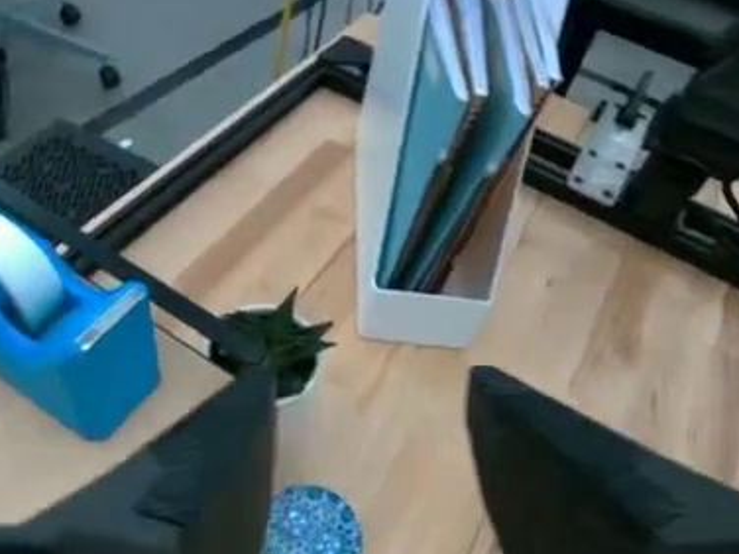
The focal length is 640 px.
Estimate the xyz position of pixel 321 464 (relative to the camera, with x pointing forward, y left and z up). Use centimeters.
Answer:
(43.0, 3.3, -12.8)

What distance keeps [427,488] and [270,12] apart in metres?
2.360

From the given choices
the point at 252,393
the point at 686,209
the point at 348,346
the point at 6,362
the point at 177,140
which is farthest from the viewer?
the point at 177,140

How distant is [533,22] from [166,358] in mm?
311

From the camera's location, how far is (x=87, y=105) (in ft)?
6.185

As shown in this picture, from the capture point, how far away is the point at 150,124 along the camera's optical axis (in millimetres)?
1884

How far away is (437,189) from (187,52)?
6.664ft

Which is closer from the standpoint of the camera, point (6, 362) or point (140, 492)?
point (140, 492)

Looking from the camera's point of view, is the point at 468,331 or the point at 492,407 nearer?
the point at 492,407

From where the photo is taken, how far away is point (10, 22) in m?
1.952

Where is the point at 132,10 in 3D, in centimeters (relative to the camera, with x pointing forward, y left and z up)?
(225.8, 86.4, 97.0)

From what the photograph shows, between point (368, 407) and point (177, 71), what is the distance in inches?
74.95

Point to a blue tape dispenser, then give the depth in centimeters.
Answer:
[18,309], 24.3 centimeters

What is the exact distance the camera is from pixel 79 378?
0.224 metres

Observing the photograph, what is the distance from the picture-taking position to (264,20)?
2.400 m

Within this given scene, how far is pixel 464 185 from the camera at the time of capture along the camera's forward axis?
1.297ft

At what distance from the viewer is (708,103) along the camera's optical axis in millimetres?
546

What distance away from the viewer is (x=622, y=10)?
83.8cm
